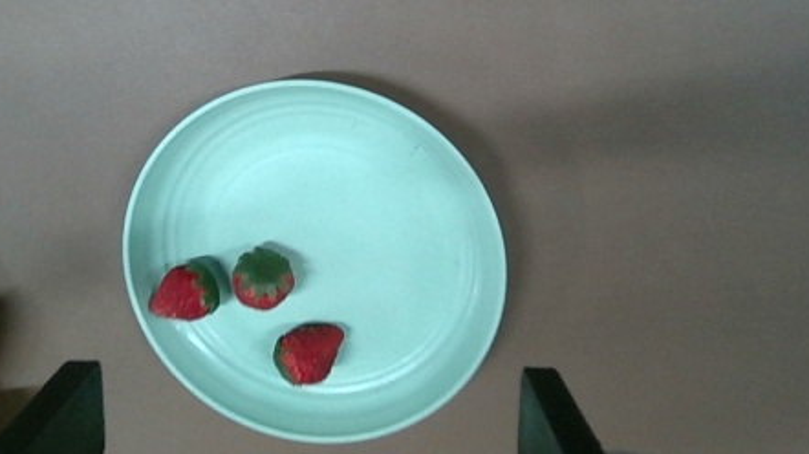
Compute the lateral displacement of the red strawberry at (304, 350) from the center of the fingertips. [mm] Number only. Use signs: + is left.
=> 18
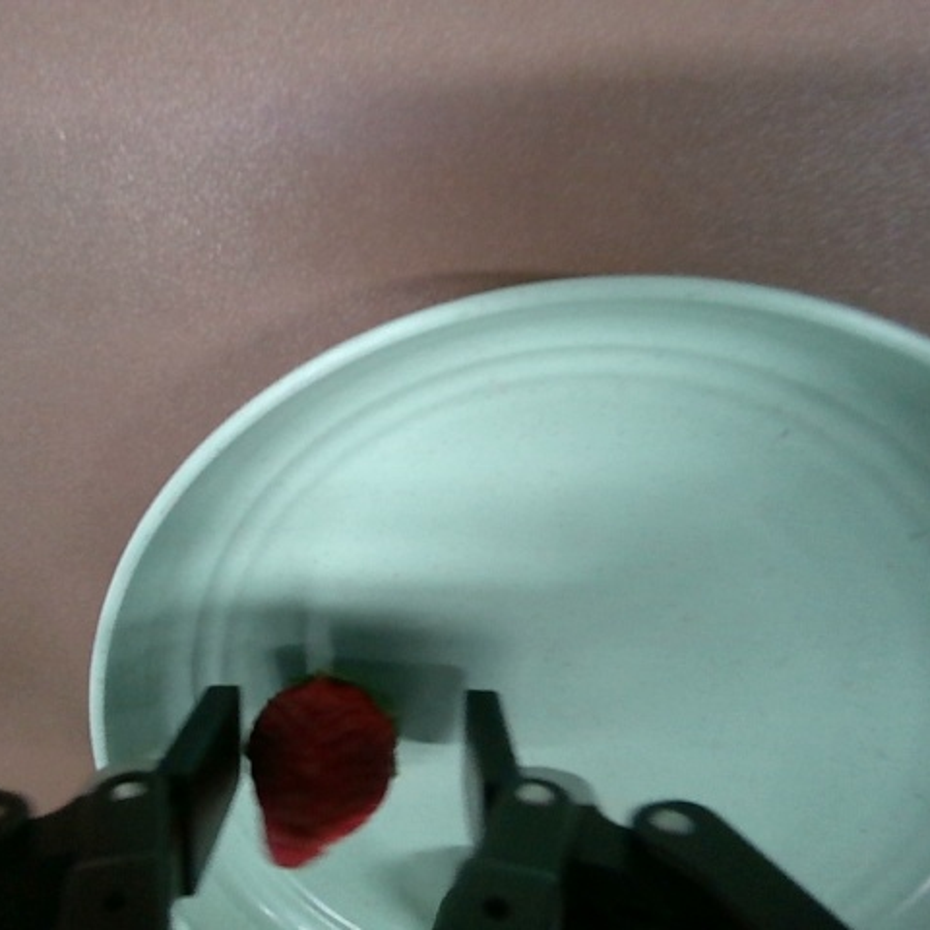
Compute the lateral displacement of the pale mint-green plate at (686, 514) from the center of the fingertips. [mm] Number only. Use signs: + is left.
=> -66
